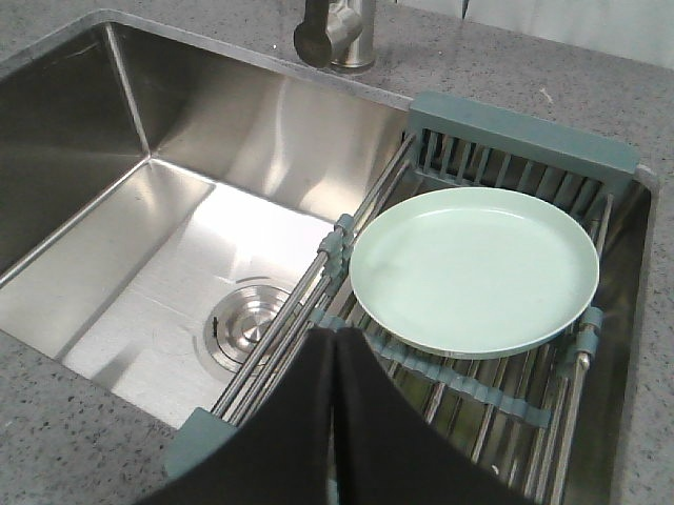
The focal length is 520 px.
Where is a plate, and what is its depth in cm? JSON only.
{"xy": [471, 273], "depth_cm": 41.7}
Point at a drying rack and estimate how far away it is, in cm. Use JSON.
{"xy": [507, 410], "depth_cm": 36.2}
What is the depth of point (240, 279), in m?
0.60
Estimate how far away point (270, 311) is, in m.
0.57
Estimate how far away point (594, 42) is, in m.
0.54
